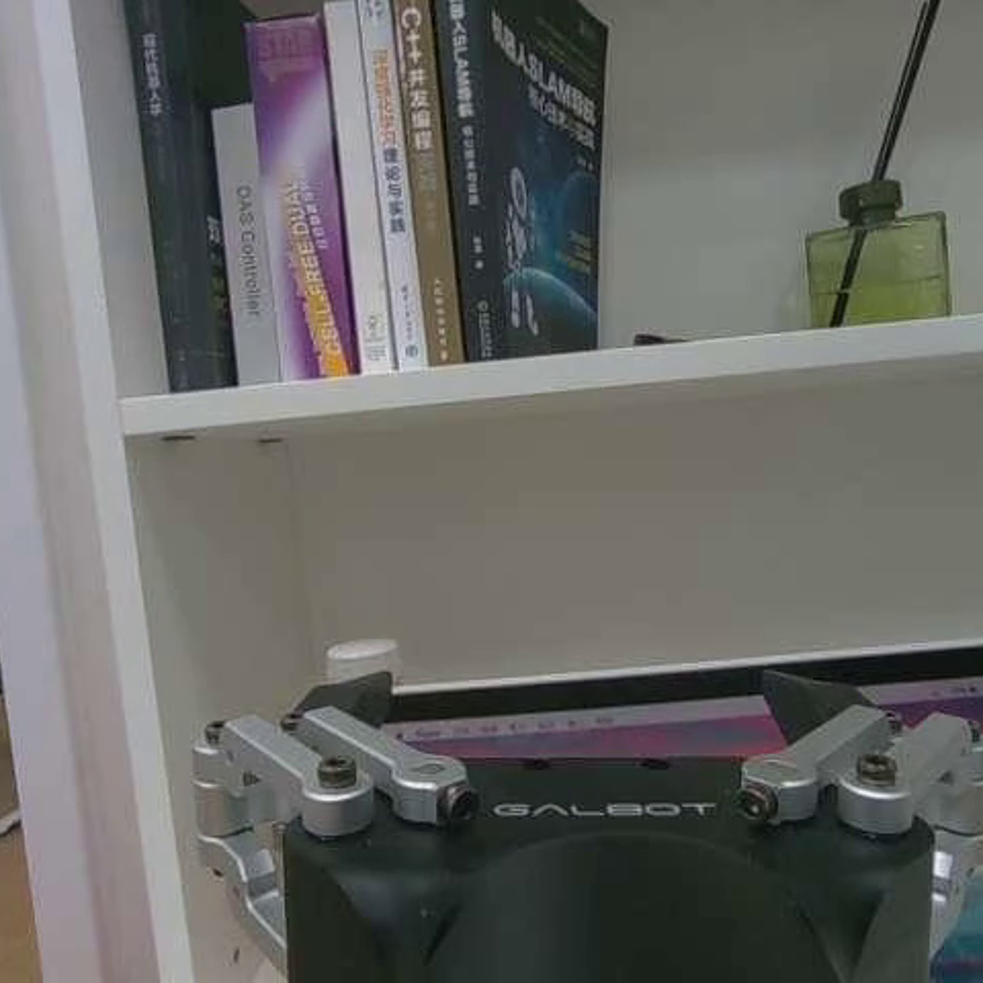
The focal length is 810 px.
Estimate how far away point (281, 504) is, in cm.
59.4
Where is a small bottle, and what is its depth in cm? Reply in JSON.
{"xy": [900, 267], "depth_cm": 53.4}
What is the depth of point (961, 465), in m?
0.60
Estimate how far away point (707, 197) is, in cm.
59.3
